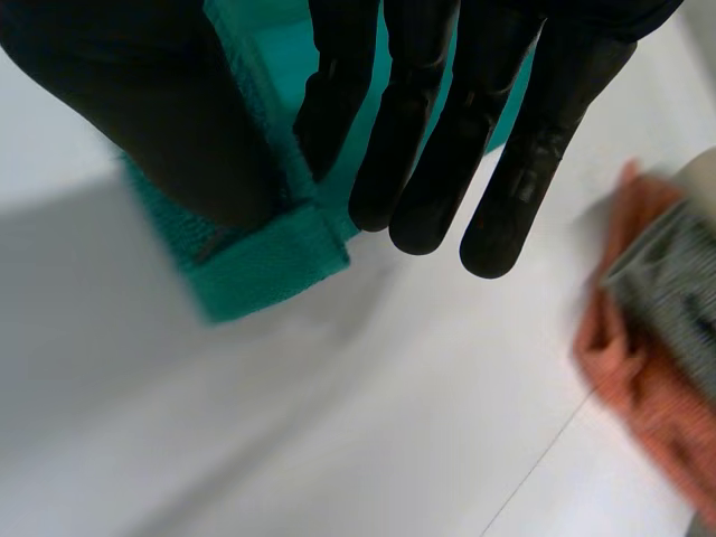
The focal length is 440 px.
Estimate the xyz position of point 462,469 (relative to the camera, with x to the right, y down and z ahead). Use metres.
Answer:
(0.053, 0.099, 0.213)

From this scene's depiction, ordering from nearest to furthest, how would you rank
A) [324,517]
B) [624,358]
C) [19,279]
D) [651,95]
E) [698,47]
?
[19,279]
[324,517]
[624,358]
[651,95]
[698,47]

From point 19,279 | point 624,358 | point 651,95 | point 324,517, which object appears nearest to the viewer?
point 19,279

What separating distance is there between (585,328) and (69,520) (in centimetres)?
28.4

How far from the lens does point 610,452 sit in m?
0.275

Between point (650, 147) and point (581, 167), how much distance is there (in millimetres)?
134

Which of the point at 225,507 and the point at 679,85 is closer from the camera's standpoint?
the point at 225,507

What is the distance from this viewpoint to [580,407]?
26.7cm

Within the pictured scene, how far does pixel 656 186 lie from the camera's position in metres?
0.351

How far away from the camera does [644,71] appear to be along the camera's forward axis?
44.5 cm

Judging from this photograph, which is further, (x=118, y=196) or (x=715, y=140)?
(x=715, y=140)

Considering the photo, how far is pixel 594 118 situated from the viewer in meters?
0.361

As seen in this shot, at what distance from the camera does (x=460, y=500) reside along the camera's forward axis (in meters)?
0.209

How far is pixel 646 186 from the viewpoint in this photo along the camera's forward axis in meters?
0.351

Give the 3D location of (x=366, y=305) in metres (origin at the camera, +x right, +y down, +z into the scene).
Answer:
(0.006, 0.019, 0.206)

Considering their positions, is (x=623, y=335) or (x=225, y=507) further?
(x=623, y=335)

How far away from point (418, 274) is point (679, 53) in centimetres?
52.5

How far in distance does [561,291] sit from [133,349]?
0.820 feet

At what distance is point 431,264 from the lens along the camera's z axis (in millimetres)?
232

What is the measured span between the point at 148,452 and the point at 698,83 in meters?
0.682

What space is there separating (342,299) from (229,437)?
7.4 centimetres

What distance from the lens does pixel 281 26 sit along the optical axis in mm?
215

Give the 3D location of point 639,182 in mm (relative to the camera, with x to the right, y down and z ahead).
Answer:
(231, -67, 355)
